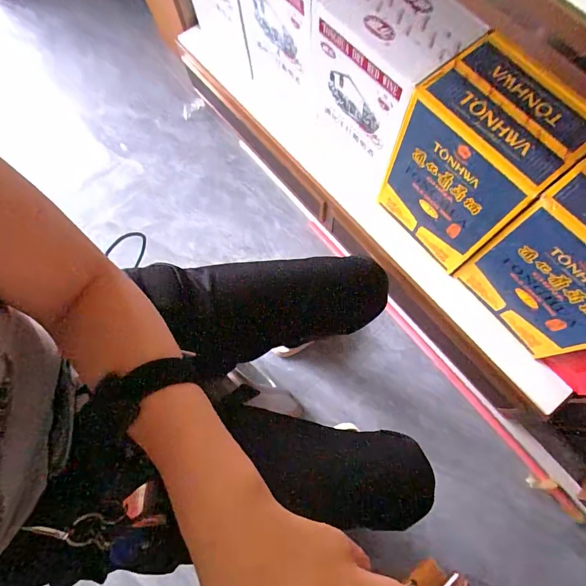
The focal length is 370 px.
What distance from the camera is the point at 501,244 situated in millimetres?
620

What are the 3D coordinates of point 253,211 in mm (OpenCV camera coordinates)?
(-114, -238, 1087)

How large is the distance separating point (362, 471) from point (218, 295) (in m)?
0.315

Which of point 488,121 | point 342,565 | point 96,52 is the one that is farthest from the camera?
point 96,52

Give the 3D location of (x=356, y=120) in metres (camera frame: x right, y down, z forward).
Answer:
(0.124, -0.339, 0.731)

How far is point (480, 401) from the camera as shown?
0.871 meters

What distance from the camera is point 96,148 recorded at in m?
1.104

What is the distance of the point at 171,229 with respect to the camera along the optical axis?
3.533 ft

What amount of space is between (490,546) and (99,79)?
1.744m

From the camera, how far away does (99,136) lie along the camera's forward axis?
107.1 cm

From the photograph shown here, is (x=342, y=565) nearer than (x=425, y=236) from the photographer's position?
Yes

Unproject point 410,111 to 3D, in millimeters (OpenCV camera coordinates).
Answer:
(192, -294, 604)

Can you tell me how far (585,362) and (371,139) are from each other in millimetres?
566

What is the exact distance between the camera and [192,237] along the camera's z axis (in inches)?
42.51

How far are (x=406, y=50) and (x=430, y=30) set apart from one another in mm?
44

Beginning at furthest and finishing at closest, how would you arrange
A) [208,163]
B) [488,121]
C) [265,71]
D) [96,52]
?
1. [96,52]
2. [208,163]
3. [265,71]
4. [488,121]

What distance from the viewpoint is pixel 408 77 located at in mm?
582

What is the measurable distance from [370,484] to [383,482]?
0.73 inches

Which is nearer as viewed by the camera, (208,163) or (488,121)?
(488,121)

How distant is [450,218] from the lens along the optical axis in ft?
2.220

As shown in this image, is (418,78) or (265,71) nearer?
(418,78)

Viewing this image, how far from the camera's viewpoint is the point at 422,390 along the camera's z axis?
0.897m

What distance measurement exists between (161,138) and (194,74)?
197mm
